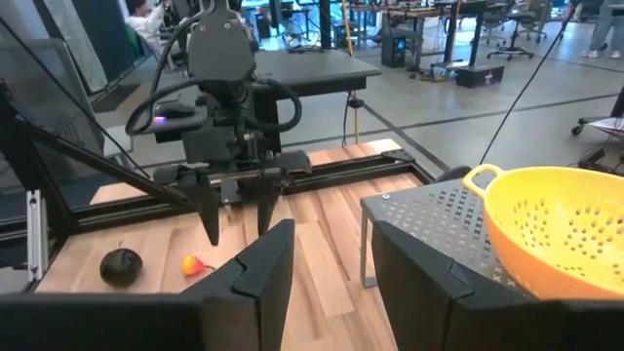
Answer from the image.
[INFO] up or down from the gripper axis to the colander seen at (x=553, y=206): down
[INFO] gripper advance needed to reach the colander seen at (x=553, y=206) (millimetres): 173
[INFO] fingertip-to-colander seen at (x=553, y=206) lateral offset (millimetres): right: 220
